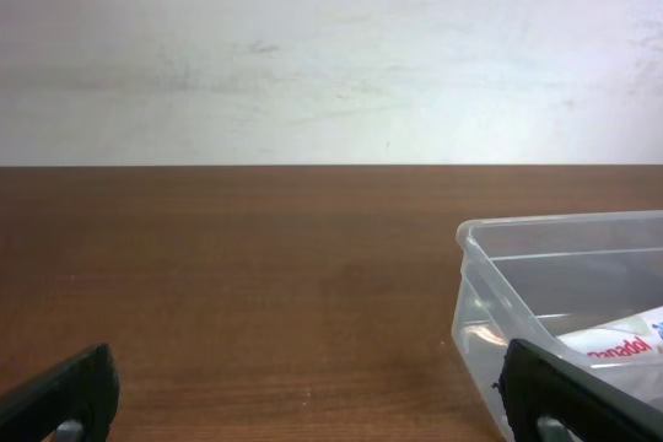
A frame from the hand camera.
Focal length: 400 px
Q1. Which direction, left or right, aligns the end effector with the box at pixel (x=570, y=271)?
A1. Right!

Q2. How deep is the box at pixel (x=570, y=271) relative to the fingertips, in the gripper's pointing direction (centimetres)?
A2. Roughly 22.4 centimeters.

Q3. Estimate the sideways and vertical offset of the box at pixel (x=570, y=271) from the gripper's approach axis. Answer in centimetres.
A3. 22.7 centimeters to the right, then 12.0 centimeters down.

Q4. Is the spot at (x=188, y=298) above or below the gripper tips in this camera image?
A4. Above.

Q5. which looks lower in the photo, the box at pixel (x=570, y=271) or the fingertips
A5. The fingertips.

